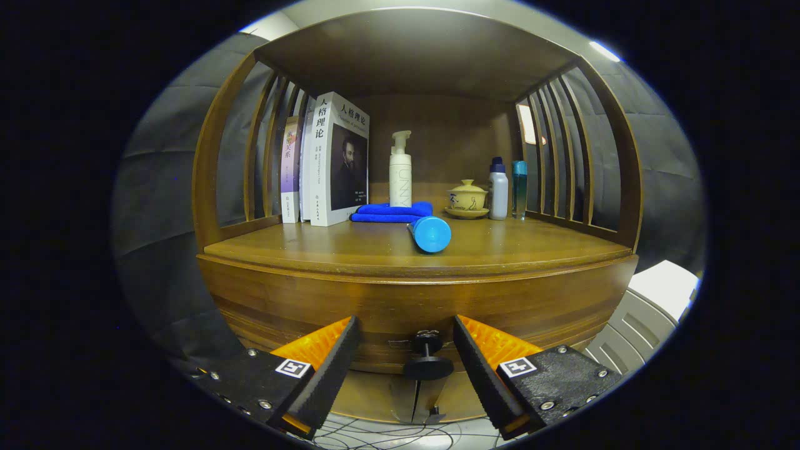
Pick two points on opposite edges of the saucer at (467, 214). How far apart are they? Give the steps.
Real size ≈ 7.5 cm
Edge pixels: (448, 213), (487, 213)
Size in pixels = 487 - 448 = 39 px
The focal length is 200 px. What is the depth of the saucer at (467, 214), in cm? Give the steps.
Depth = focal length · real size / size in pixels = 200 · 7.5 / 39 = 38.5 cm
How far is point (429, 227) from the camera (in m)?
0.166
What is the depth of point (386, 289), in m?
0.137
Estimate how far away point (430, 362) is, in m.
0.104
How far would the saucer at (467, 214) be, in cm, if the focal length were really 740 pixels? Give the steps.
Depth = focal length · real size / size in pixels = 740 · 7.5 / 39 = 142.3 cm
